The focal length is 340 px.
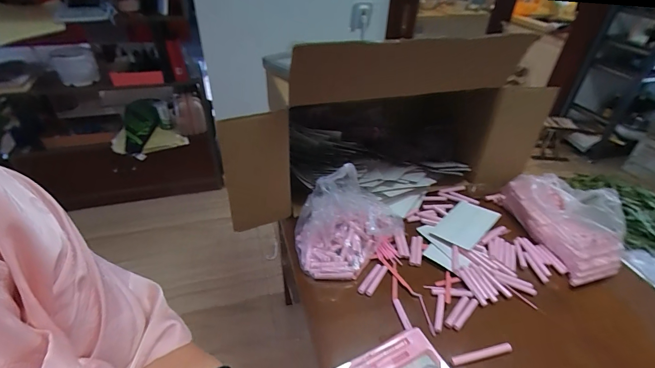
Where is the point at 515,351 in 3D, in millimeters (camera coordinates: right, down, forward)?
(361, 322, 658)

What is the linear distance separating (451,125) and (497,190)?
0.260m

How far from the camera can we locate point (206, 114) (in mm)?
2101

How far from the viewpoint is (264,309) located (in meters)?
1.654

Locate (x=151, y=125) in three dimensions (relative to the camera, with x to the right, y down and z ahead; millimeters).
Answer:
(-1180, -389, 2300)

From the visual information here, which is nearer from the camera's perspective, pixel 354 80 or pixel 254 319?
pixel 354 80

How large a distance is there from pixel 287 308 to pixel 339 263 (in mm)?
970

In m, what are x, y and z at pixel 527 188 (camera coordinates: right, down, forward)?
(0.543, 0.013, 0.931)

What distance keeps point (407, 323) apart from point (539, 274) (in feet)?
1.203

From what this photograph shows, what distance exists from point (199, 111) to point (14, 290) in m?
2.036

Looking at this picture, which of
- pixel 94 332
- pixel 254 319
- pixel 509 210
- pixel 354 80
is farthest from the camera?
pixel 254 319

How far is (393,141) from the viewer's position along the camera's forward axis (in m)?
1.071

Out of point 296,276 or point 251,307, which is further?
point 251,307

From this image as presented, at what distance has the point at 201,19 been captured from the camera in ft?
5.544

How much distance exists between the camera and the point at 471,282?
0.775m

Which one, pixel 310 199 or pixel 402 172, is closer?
pixel 310 199

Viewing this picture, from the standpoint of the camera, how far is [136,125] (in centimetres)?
223.9

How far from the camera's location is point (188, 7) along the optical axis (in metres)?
1.802

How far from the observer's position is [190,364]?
1.110 feet

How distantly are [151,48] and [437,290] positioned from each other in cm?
200.8

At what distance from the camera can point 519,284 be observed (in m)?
0.783

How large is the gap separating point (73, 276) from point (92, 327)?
58 mm

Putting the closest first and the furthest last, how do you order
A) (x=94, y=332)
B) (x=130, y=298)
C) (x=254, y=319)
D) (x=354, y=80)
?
1. (x=94, y=332)
2. (x=130, y=298)
3. (x=354, y=80)
4. (x=254, y=319)
